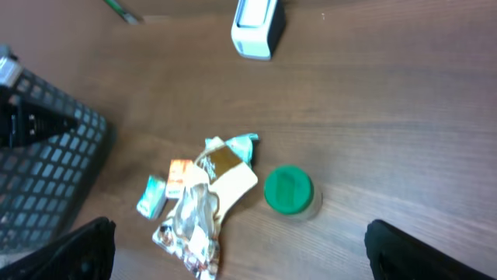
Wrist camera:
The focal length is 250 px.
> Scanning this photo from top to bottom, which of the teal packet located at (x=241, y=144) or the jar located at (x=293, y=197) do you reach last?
The jar.
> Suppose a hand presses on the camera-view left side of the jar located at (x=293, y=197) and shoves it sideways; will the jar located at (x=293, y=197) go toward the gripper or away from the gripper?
Away from the gripper.
